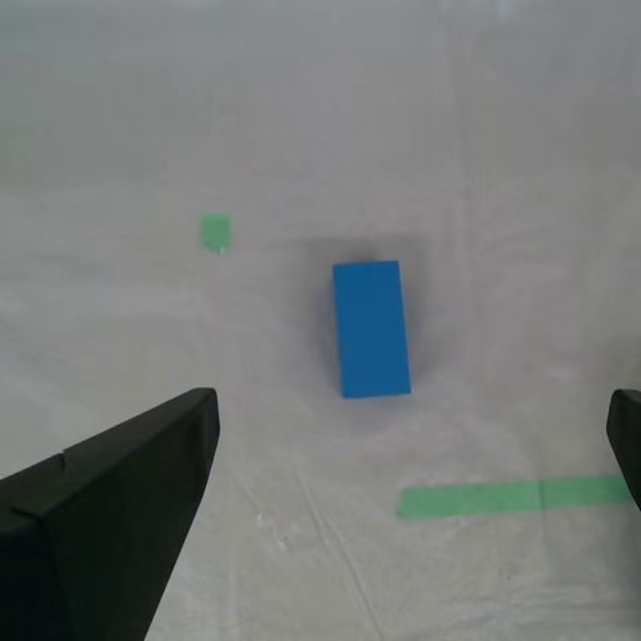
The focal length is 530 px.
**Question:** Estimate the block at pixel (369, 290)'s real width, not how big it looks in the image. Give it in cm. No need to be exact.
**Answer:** 4

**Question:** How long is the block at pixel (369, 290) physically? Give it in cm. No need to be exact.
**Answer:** 8

